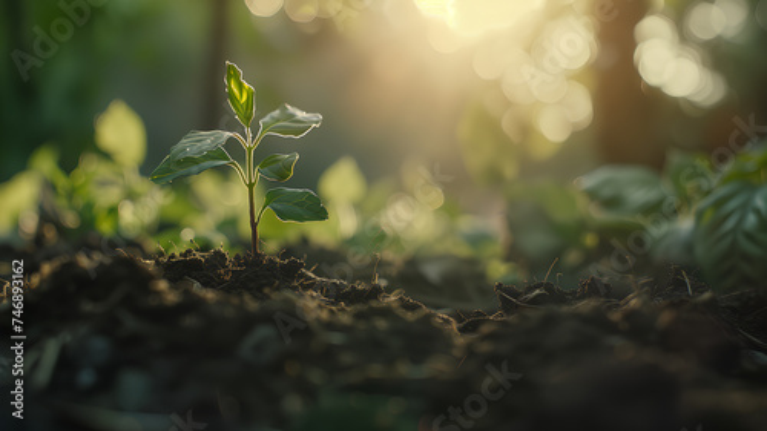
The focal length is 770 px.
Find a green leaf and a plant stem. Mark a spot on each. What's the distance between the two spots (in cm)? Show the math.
Green leaf: pixel (625, 189), depth ≈ 70.9 cm
Plant stem: pixel (252, 218), depth ≈ 43.4 cm
Offset in the image plane ≈ 29.9 cm
Depth offset = 70.9 - 43.4 = 27.5 cm
Distance = √(offset in the image plane² + depth offset²) = √(29.9² + 27.5²) = 40.6 cm
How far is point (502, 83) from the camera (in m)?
1.008
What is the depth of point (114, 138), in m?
0.734
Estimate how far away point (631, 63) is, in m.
0.879
